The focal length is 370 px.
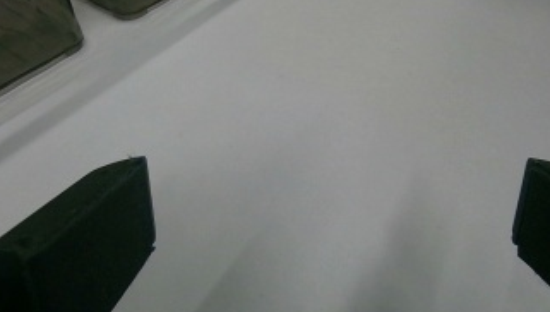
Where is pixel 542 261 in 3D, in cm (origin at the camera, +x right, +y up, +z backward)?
(5.8, -2.3, -7.7)

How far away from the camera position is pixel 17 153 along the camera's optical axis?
0.498 feet

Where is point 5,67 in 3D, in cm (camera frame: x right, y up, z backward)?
(-11.6, 3.8, -16.5)

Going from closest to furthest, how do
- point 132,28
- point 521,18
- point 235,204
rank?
point 235,204 < point 132,28 < point 521,18

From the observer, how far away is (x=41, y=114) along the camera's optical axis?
16.4 centimetres

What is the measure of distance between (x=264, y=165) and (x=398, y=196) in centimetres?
5.6

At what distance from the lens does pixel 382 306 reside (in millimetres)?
123

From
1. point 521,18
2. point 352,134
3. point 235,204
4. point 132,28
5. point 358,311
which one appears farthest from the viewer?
point 521,18

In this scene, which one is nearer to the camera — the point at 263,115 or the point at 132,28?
the point at 263,115

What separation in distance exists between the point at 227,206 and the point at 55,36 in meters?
0.118

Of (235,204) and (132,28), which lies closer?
(235,204)

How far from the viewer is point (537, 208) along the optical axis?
0.077 meters

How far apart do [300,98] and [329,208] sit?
6.0 centimetres

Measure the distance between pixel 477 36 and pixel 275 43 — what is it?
0.128 m

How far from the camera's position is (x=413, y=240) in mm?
137

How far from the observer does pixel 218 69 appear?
0.616 ft

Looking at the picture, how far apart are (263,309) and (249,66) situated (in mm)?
119

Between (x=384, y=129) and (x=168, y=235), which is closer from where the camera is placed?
(x=168, y=235)

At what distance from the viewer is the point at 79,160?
0.151 metres

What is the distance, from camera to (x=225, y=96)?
0.177m

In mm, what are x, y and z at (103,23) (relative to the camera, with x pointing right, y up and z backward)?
(-93, 72, -204)

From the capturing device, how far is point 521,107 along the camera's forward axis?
185mm

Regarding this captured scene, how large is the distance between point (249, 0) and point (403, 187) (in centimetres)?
14.9
